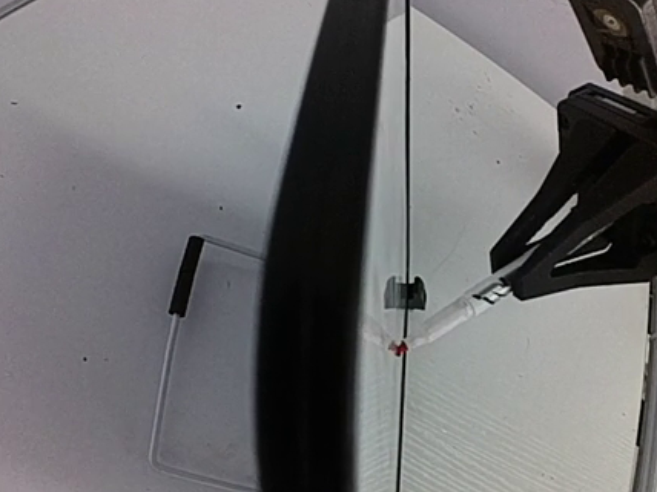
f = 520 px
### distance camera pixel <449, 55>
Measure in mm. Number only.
602

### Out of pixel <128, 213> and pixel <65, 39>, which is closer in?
pixel <128, 213>

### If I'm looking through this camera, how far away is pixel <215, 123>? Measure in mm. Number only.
414

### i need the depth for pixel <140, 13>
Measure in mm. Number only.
456

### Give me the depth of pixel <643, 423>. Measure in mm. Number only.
410

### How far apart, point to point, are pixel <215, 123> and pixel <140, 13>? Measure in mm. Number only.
163

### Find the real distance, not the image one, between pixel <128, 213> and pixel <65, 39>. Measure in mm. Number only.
202

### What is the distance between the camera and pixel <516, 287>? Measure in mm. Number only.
192

